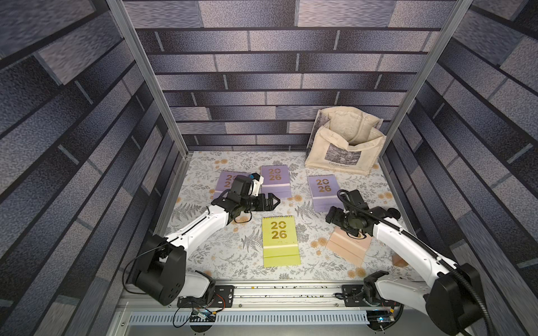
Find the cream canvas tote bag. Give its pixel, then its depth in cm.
(347, 138), 115.1 cm
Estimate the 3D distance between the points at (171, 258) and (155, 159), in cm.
70.1
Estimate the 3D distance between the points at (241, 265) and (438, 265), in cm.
64.9
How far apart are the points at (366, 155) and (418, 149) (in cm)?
22.2
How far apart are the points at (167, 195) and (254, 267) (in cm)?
62.3
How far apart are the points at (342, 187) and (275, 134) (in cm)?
48.0
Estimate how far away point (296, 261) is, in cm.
84.3
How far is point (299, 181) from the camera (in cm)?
110.0
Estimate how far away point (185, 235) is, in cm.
48.1
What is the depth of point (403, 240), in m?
0.505
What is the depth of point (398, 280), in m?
0.602
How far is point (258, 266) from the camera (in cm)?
82.7
